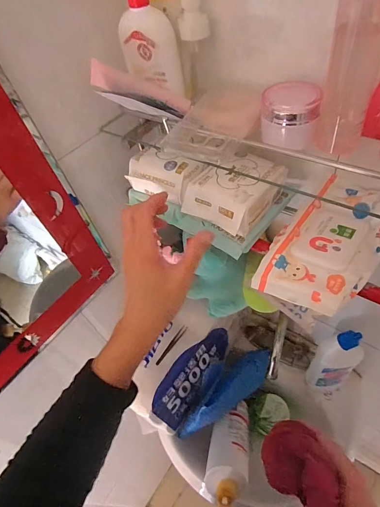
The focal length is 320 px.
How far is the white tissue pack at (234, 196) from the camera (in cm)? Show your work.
Endpoints: (191, 180), (263, 214)
True span ≈ 10.2 cm
Span in pixels = √((263 − 191)² + (214 − 180)²) = 80 px
Depth = focal length × true span ÷ span in pixels = 320 × 10.2 ÷ 80 = 40.8 cm
